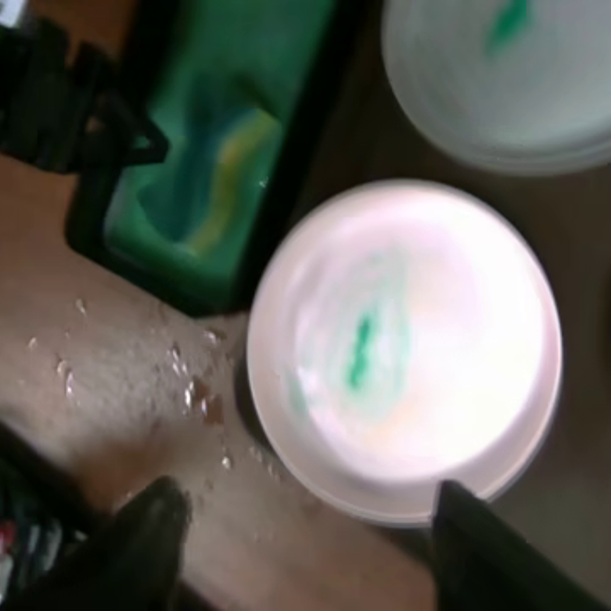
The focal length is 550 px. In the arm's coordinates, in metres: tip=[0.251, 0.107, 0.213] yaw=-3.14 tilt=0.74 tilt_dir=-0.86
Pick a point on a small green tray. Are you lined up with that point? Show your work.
Small green tray: pixel (272, 51)
Where the gripper would land, going straight down: (524, 414)
Offset right in the image: about -0.163 m
Offset up in the image: about 0.248 m
Image right, in the arm's axes = (cos(yaw), sin(yaw)) = (cos(-3.14), sin(-3.14)) = (-1.000, -0.002)
Image up, in the arm's axes = (-sin(yaw), cos(yaw)) = (0.002, -1.000)
Move = offset right * image right + offset up * image up = -0.163 * (-1.000, -0.002) + 0.248 * (0.002, -1.000) = (0.163, -0.248) m
Target = tip + move = (0.251, 0.107) + (0.163, -0.248) = (0.414, -0.141) m
Distance to move = sqrt(0.163^2 + (-0.248)^2) = 0.297 m
Lined up (within 0.02 m)? 0.297 >= 0.02, so no
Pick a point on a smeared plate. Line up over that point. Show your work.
Smeared plate: pixel (403, 347)
Where the gripper would land, going straight down: (524, 414)
Offset right in the image: about -0.066 m
Offset up in the image: about 0.035 m
Image right, in the arm's axes = (cos(yaw), sin(yaw)) = (cos(-3.14), sin(-3.14)) = (-1.000, -0.002)
Image up, in the arm's axes = (-sin(yaw), cos(yaw)) = (0.002, -1.000)
Move = offset right * image right + offset up * image up = -0.066 * (-1.000, -0.002) + 0.035 * (0.002, -1.000) = (0.066, -0.035) m
Target = tip + move = (0.251, 0.107) + (0.066, -0.035) = (0.317, 0.072) m
Distance to move = sqrt(0.066^2 + (-0.035)^2) = 0.075 m
Lined up before the move (within 0.02 m)? 0.075 >= 0.02, so no
